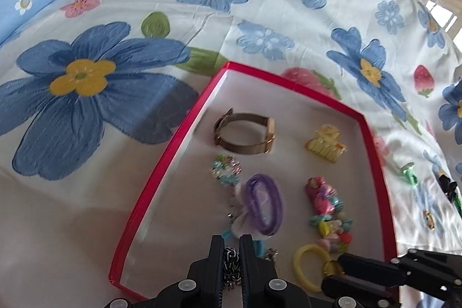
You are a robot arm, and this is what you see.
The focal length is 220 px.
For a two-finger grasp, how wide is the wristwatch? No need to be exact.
0.06 m.
